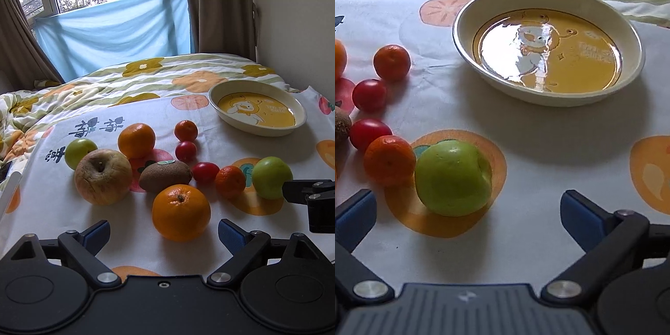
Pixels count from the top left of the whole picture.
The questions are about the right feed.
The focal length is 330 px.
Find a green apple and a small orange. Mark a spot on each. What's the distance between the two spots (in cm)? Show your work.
Green apple: pixel (454, 176), depth ≈ 20.4 cm
Small orange: pixel (389, 161), depth ≈ 23.2 cm
Offset in the image plane ≈ 4.8 cm
Depth offset = 23.2 - 20.4 = 2.8 cm
Distance = √(offset in the image plane² + depth offset²) = √(4.8² + 2.8²) = 5.6 cm
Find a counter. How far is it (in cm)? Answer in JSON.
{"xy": [549, 242], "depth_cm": 21.5}
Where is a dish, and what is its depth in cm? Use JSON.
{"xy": [547, 46], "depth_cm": 34.5}
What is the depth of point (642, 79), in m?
0.31
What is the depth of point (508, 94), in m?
0.29
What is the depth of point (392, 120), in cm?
29.3
